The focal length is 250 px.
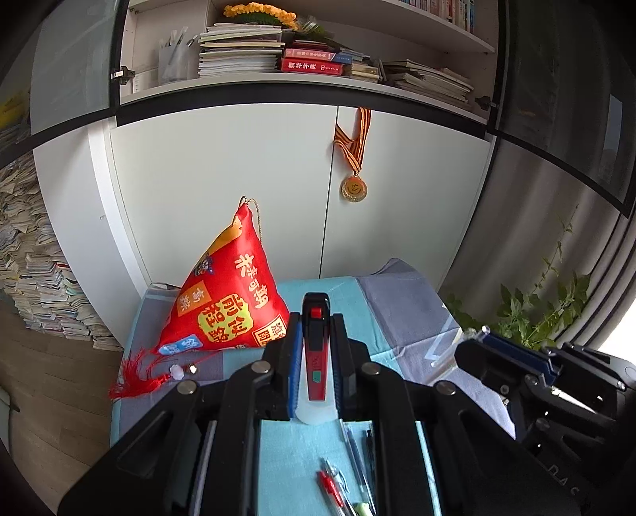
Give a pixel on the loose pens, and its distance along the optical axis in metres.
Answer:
[358, 465], 0.208 metres

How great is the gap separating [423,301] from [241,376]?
1.415 ft

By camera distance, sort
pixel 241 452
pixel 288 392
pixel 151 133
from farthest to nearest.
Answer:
pixel 151 133 > pixel 288 392 > pixel 241 452

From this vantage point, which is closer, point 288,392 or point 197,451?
point 197,451

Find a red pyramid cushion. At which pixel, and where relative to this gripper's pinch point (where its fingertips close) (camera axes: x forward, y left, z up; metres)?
(227, 302), offset (0.129, 0.104, -0.014)

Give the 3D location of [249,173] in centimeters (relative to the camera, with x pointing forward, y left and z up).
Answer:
(49.6, 15.4, 18.7)

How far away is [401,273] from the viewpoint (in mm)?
504

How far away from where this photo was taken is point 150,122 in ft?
1.178

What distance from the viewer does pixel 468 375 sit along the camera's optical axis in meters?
0.306

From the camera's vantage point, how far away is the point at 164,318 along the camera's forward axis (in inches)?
13.61

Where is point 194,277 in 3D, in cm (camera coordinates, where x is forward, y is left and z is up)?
(26.3, 14.8, -2.2)

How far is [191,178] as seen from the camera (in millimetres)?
465

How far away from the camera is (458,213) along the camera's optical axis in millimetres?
711

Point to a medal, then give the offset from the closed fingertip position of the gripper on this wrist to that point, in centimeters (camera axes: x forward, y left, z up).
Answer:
(354, 189), offset (43.2, -8.4, 20.2)

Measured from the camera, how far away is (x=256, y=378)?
0.072 meters

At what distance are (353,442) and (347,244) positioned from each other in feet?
1.722

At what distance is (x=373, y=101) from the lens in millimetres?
464

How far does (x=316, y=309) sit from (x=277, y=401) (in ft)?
0.162

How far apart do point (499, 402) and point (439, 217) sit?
0.581 metres

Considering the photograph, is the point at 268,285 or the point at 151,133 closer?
the point at 268,285
